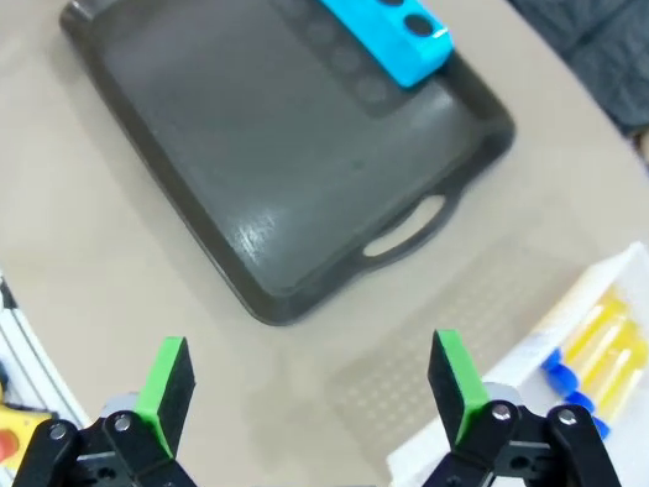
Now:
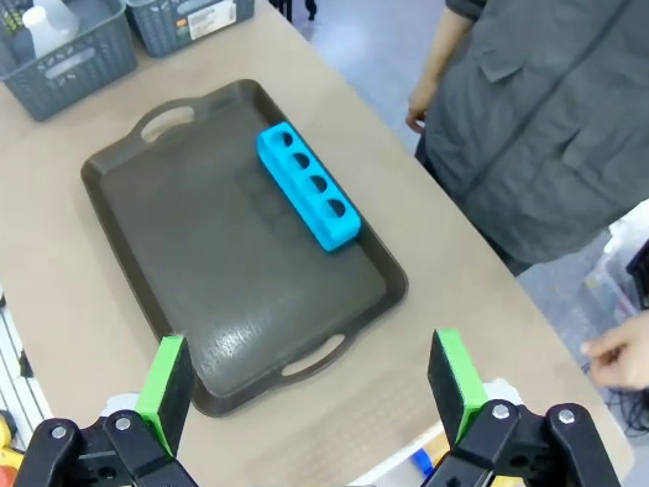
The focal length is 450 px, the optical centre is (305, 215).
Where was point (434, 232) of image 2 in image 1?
[525, 70]
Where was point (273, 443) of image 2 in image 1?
[361, 353]
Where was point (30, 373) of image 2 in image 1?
[14, 304]
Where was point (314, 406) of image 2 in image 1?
[410, 295]
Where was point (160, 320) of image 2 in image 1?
[185, 197]
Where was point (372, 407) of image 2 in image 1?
[482, 290]
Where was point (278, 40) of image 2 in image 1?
out of view
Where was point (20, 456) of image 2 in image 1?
[16, 414]
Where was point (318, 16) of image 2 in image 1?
out of view
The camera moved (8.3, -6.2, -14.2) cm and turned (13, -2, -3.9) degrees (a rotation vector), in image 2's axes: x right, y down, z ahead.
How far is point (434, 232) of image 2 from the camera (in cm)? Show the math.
Same point in image 1: (525, 70)
Lens distortion: too large to triangulate
Depth by eye ≈ 57.4 cm
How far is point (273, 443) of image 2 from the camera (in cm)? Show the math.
Same point in image 1: (361, 353)
Lens distortion: too large to triangulate
Depth by eye ≈ 46.4 cm
